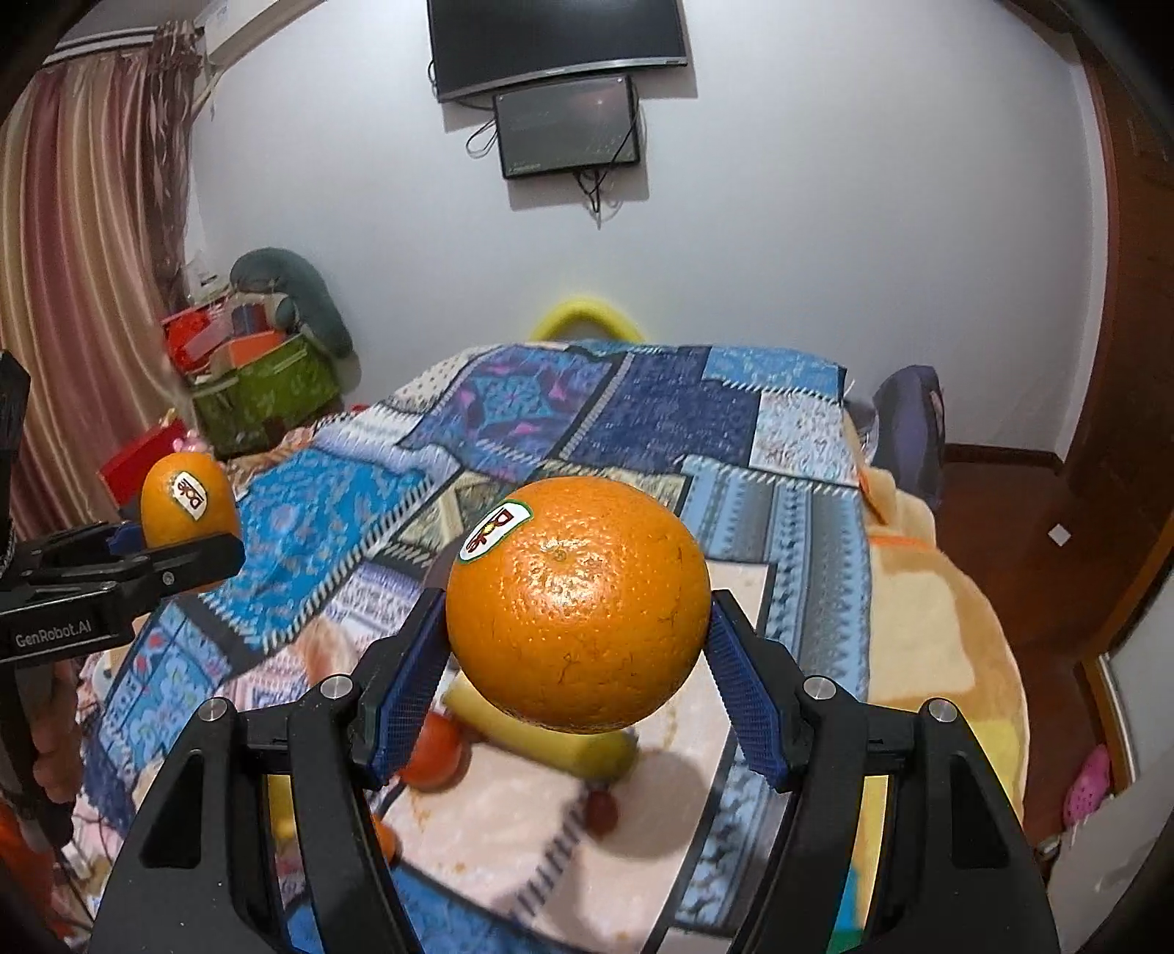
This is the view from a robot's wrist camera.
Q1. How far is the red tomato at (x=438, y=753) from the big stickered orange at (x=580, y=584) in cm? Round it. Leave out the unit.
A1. 19

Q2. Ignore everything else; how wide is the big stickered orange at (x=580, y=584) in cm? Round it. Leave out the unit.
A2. 6

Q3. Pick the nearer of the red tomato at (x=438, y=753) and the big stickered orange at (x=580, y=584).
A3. big stickered orange

